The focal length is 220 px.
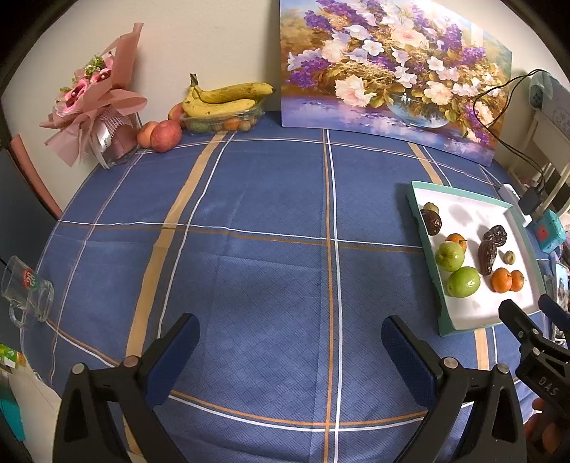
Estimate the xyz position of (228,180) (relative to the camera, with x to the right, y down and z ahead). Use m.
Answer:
(-0.096, -0.112, 0.330)

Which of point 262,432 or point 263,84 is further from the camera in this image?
point 263,84

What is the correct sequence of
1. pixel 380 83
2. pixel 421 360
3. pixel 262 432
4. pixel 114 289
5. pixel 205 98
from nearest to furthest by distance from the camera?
pixel 421 360 < pixel 262 432 < pixel 114 289 < pixel 380 83 < pixel 205 98

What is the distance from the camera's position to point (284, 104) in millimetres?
389

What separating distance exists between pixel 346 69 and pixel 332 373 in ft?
1.66

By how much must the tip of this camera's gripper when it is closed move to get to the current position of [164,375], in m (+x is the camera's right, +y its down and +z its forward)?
(-0.047, 0.013, -0.066)

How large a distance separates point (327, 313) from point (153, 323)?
20.2cm

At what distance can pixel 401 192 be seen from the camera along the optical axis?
1.027 ft

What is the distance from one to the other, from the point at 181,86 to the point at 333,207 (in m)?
0.51

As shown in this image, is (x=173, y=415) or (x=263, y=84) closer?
(x=173, y=415)

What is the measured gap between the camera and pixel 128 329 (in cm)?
20.5

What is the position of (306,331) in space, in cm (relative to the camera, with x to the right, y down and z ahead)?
(1.9, 8.3, 21.2)

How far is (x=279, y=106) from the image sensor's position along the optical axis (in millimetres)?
473

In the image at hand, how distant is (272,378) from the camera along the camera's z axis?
0.19 metres

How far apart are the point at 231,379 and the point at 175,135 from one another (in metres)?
0.47

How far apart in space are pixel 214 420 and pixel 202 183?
333 mm

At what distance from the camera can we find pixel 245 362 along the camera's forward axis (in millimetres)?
195

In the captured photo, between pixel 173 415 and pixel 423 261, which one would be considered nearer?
pixel 173 415

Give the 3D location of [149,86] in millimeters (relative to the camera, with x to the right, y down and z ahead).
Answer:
(-378, -448, 376)

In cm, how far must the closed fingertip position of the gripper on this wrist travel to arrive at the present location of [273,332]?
9.6

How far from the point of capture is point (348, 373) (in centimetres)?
18.7

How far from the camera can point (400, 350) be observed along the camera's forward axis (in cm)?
8.0

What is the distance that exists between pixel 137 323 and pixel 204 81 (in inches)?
20.88

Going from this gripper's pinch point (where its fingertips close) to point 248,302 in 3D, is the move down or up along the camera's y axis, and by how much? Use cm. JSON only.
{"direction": "down", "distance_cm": 2.2}

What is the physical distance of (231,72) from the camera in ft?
1.24

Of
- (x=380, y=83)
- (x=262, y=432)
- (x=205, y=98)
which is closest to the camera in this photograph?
(x=262, y=432)

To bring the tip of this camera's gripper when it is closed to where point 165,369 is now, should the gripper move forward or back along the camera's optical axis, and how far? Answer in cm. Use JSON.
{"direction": "back", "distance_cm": 6.5}
